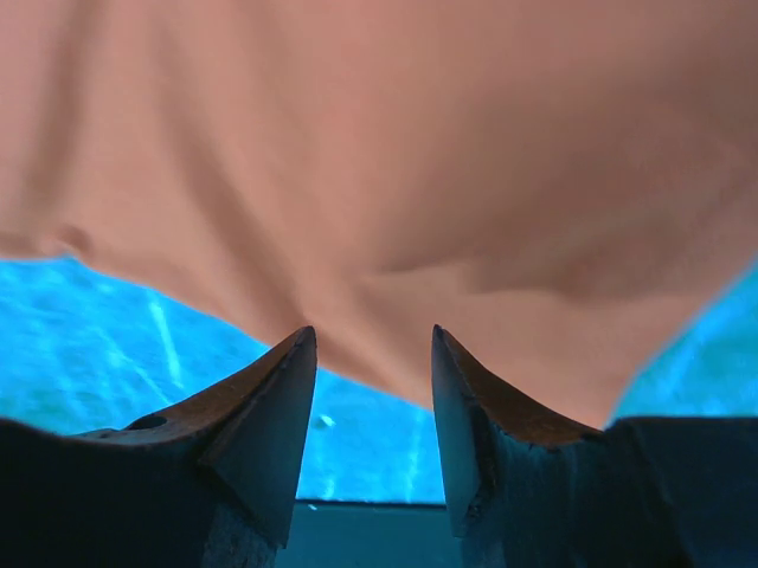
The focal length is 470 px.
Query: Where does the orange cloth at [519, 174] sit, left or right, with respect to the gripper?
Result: right
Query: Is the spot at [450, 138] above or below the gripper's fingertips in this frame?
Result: above
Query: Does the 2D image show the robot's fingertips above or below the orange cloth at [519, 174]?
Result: below
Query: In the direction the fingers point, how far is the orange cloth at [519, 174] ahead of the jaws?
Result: roughly 3.1 cm
